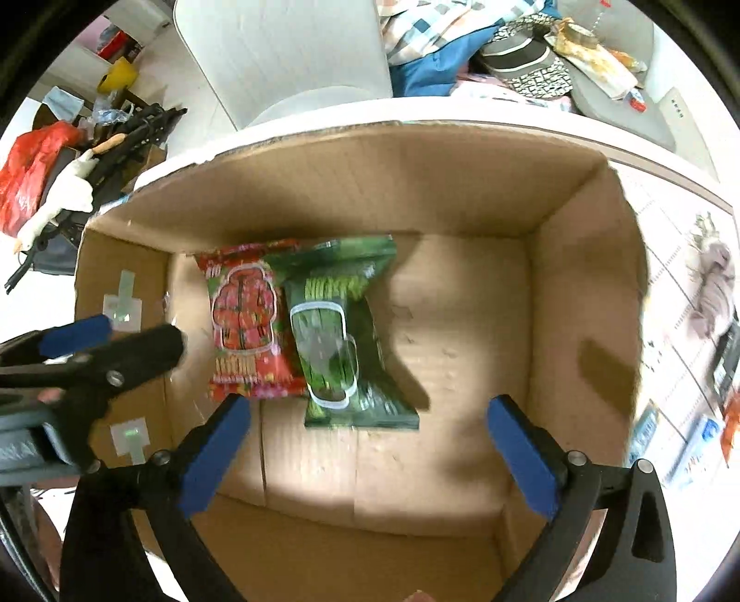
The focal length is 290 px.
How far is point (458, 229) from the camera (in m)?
0.167
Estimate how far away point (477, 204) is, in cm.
13.2
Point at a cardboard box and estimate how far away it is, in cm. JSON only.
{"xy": [514, 285], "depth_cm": 16.9}
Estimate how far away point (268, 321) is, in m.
0.174
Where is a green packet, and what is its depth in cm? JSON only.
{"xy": [324, 281], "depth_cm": 14.3}
